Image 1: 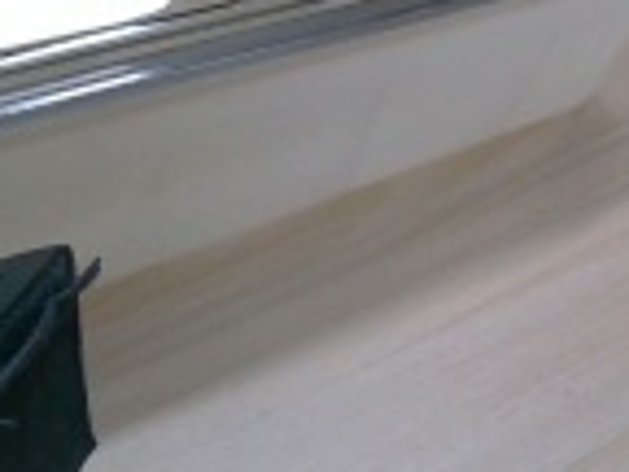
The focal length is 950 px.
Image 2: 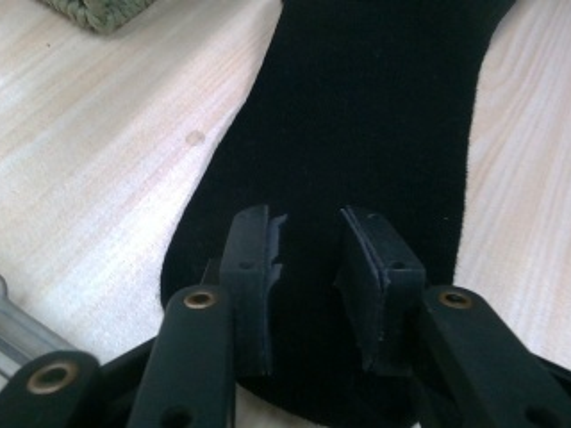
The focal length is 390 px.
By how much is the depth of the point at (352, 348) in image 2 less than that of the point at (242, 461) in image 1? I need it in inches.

4.7 in

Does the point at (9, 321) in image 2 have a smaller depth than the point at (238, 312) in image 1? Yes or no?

yes

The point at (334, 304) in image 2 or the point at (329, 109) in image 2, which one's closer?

the point at (334, 304) in image 2

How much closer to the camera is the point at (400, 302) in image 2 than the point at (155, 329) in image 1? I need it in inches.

6.0 in

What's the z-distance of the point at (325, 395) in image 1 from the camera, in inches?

about 8.7 in

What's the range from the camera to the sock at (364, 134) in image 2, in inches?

about 5.0 in

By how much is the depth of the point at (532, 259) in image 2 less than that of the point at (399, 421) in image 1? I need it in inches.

3.4 in

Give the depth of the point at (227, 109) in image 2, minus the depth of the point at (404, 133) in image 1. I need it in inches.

-4.5 in

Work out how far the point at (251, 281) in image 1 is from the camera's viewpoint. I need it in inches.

about 9.4 in

